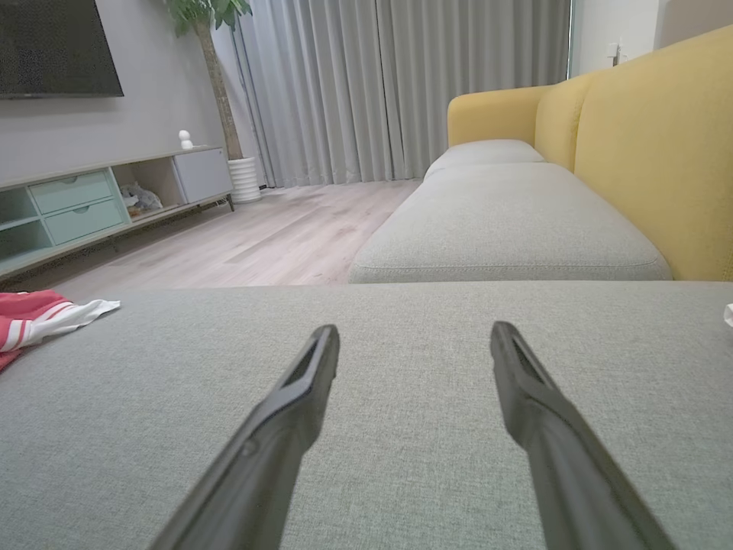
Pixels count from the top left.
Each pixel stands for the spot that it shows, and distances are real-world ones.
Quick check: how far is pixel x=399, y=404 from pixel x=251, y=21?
Approx. 426.8 cm.
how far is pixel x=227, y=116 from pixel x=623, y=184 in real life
Approx. 322.5 cm.
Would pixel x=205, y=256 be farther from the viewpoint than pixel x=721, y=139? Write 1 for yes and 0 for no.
1
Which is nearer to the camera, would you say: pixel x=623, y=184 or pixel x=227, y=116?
Pixel x=623, y=184.
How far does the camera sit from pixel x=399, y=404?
Approx. 25.8 cm.
